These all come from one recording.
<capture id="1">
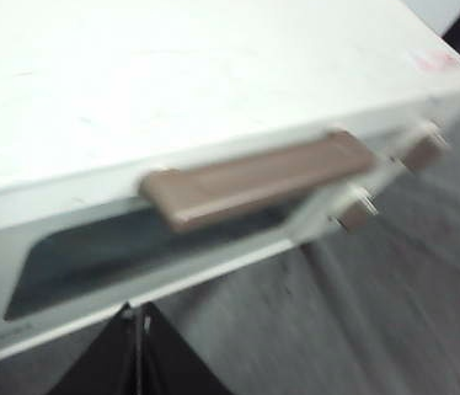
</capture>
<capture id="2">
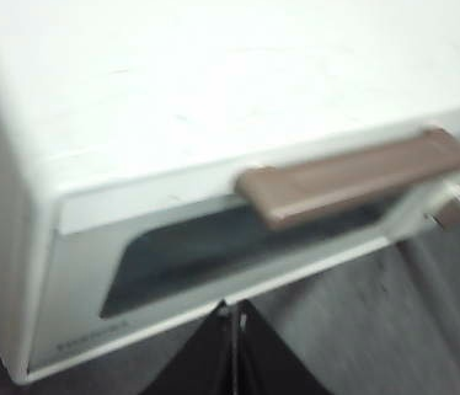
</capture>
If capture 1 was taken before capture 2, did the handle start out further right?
No
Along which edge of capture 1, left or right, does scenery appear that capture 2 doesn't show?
Right
